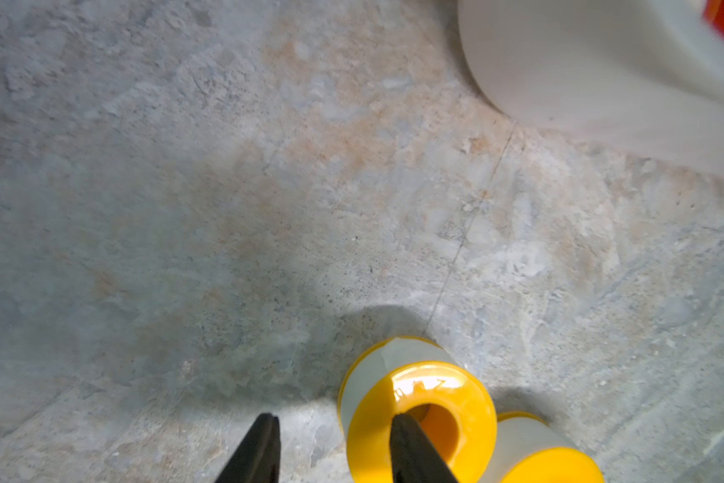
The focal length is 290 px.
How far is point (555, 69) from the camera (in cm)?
7.6
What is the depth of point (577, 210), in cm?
13.2
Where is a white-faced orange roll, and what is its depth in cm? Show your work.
Pixel: (405, 375)
Edge pixels: (346, 438), (489, 396)
Span in pixels = sqrt((489 - 346)^2 + (438 - 396)^2) = 149 px
Actual span: about 5.1 cm
Distance from the camera = focal length * actual span / span in pixels = 290 * 5.1 / 149 = 9.9 cm
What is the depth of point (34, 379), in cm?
10.9
